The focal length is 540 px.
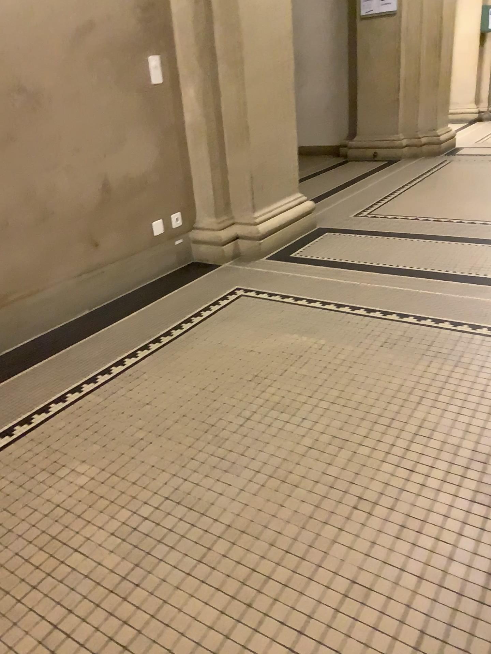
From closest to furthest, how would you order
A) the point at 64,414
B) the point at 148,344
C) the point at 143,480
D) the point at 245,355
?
the point at 143,480, the point at 64,414, the point at 245,355, the point at 148,344

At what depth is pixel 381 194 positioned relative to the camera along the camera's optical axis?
4.93 m

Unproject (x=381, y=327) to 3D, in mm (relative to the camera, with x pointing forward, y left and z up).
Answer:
(2471, -622, -33)

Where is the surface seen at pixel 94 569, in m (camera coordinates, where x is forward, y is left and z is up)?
(1.37, 0.38, -0.63)

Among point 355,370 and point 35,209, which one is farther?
point 35,209

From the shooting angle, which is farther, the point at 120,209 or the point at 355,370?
the point at 120,209

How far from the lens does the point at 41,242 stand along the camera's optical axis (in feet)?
8.79

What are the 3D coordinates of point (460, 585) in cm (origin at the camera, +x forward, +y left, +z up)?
(124, -49, -60)

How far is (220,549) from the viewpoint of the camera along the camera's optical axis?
1.39 meters

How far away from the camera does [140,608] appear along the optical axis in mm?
1254

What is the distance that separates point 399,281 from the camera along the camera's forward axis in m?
2.96

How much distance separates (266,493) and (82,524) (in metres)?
0.52

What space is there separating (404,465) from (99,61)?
2458 mm

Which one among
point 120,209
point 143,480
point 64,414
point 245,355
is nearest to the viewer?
point 143,480

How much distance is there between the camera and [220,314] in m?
2.77

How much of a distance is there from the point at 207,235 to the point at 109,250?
0.71 meters

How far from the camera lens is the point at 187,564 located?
1.35m

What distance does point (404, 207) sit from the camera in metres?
4.46

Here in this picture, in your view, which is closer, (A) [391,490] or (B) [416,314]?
(A) [391,490]

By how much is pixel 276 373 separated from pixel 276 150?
196cm

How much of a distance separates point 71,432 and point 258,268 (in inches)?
69.0

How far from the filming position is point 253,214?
365 cm

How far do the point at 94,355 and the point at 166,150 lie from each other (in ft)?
4.78
